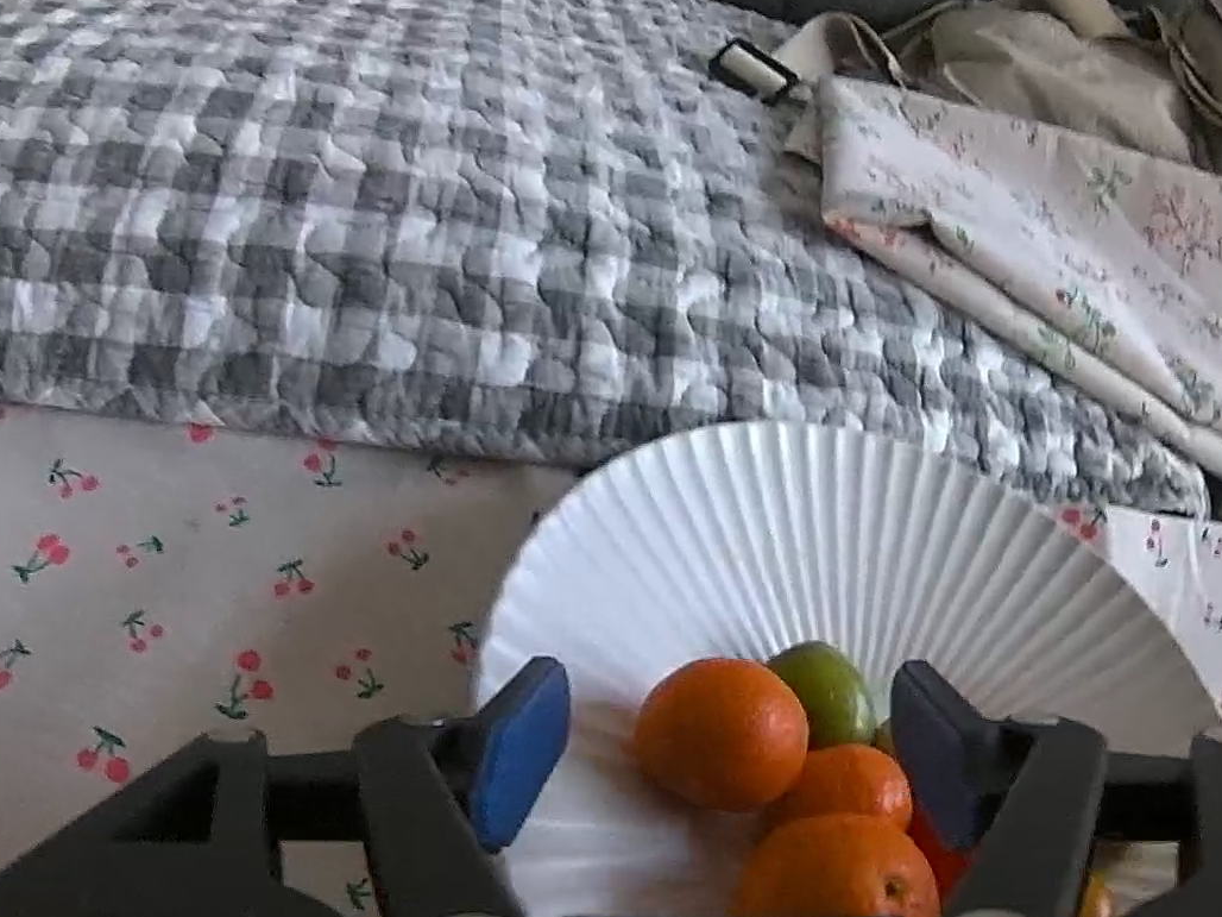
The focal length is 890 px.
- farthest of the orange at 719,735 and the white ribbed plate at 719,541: The white ribbed plate.
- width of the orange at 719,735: 3.7 cm.
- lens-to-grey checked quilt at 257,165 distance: 24.7 cm.
